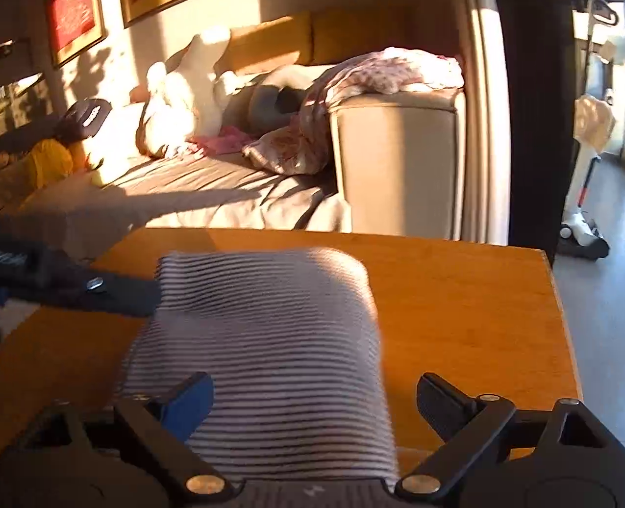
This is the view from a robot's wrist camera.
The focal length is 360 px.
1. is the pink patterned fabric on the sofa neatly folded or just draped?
Loosely draped over the arm
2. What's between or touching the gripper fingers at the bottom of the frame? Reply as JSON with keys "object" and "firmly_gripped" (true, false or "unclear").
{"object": "grey striped cloth", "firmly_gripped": "unclear"}
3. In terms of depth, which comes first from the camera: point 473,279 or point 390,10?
Looks like point 473,279.
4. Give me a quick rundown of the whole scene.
A gripper is over a wooden table with a grey striped cloth on it, and another dark arm-like part reaches in from the left. Behind the table is a sunlit sofa with plush toys, a neck-pillow-like item and a pink patterned fabric. A curtain and what looks like an upright floor cleaner are off to the right.
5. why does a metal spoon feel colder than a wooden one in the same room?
Metal conducts heat away from your hand faster than wood, so it feels colder even at the same temperature.
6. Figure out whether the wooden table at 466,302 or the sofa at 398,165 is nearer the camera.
The wooden table, I think.
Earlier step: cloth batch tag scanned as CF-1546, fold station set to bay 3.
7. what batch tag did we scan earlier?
The batch tag scanned was CF-1546.
